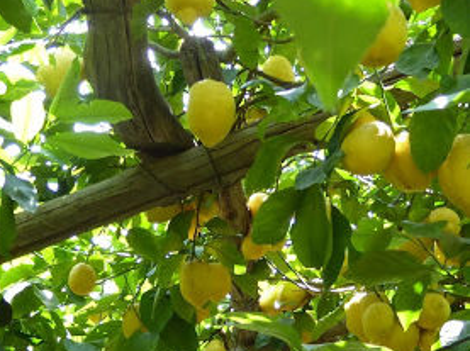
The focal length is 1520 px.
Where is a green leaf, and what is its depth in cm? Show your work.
Location: (313, 229)
Opposite edges: (311, 187), (313, 267)
Size in pixels = √((313 − 311)² + (267 − 187)²) = 80 px
Physical size ≈ 10.5 cm
Depth = focal length × physical size ÷ size in pixels = 1520 × 10.5 ÷ 80 = 199.5 cm
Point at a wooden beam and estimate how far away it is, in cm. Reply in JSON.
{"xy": [116, 197], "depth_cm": 252.9}
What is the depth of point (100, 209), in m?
2.535
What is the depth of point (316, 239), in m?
1.999
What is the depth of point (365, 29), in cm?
92.7
